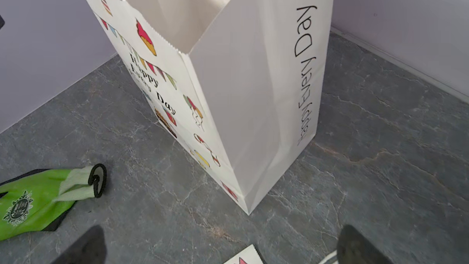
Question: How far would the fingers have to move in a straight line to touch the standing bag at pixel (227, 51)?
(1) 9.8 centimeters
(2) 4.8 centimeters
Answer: (1)

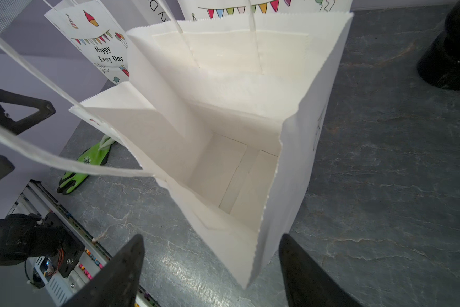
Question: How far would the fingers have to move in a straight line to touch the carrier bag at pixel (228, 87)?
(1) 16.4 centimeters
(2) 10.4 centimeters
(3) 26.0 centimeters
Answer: (1)

